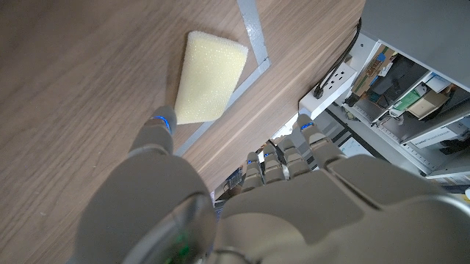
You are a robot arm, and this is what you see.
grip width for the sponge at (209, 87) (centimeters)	7
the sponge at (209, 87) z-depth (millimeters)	190
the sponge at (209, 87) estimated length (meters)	0.10
